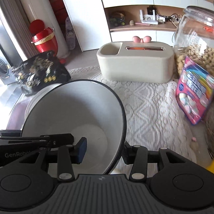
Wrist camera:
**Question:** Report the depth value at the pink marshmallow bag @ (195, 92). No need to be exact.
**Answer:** Close to 25 centimetres.

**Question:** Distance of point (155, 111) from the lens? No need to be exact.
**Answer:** Close to 31 centimetres.

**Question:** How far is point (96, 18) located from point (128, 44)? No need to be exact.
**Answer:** Approximately 120 centimetres.

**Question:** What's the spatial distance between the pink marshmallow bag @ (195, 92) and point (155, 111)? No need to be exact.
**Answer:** 12 centimetres

